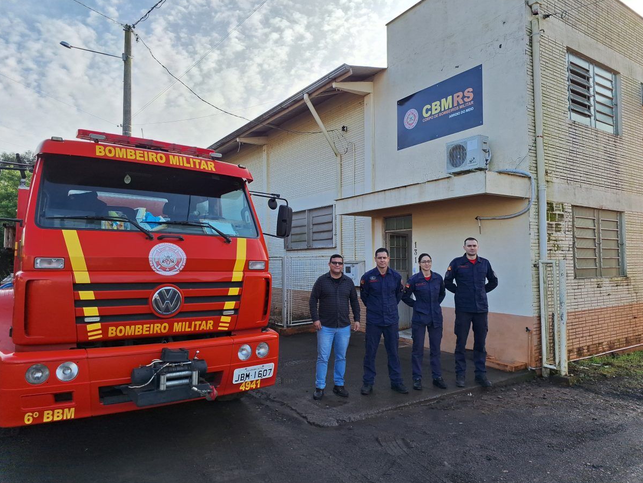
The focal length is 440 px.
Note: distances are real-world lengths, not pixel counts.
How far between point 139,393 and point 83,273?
1.04 m

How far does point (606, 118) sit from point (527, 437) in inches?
275

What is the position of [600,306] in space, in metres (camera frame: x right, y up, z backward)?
(5.06, -1.17, -7.94)

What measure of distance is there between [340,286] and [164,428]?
2.53 m

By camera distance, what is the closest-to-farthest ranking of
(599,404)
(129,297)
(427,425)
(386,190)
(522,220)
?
1. (129,297)
2. (427,425)
3. (599,404)
4. (522,220)
5. (386,190)

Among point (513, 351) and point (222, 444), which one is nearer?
point (222, 444)

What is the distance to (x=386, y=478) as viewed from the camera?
3.58 m

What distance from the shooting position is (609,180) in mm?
8308

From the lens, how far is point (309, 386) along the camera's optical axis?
603 centimetres

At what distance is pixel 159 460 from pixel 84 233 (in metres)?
2.05

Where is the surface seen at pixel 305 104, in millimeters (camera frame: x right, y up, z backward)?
(-412, 3498, -11152)

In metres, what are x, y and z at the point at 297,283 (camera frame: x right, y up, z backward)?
(-0.67, -1.17, -12.10)

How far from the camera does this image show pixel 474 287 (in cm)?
606

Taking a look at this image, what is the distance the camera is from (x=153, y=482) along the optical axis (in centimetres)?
342

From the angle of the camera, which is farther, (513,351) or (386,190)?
(386,190)

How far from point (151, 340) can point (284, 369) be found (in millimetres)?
3423

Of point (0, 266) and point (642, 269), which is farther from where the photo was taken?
point (642, 269)

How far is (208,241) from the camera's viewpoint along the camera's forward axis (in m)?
4.11

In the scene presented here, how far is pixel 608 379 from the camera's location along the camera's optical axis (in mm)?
6738

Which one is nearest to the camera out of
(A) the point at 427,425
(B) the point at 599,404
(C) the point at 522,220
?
(A) the point at 427,425

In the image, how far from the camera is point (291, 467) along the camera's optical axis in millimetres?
3733

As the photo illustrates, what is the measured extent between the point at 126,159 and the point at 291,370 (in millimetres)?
4127

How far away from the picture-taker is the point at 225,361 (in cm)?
401
